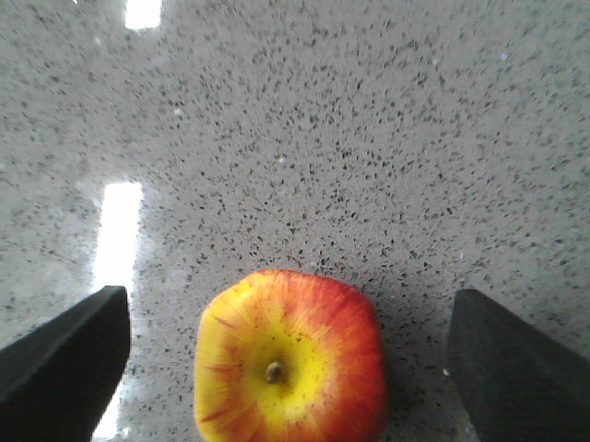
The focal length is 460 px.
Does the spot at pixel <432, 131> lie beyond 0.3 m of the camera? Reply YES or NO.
NO

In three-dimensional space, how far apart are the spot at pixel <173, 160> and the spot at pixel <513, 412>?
about 0.193 m

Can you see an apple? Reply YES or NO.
YES

